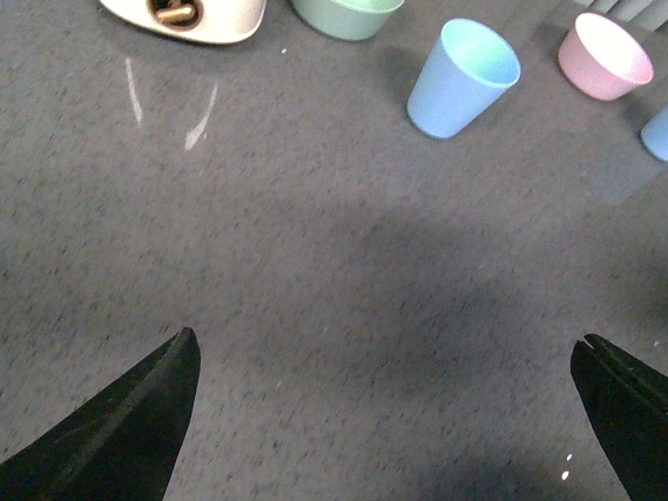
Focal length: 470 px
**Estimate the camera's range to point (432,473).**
284 mm

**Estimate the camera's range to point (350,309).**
321 mm

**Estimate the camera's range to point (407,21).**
519 mm

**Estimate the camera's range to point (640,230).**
473 mm

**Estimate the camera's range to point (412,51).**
496 mm

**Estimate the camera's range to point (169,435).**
88 mm

